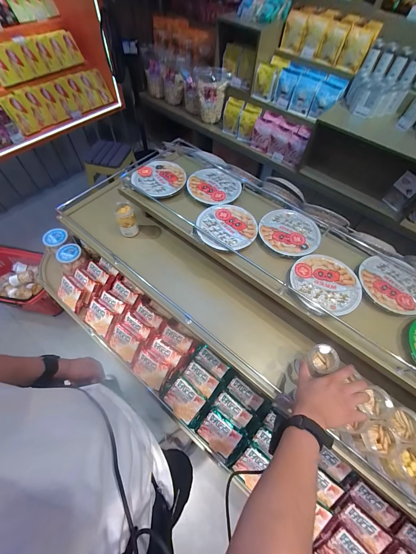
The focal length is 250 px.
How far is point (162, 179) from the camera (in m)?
0.834
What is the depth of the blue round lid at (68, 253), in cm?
105.6
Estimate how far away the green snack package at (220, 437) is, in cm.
79.9
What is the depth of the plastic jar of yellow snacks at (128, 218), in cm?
86.3
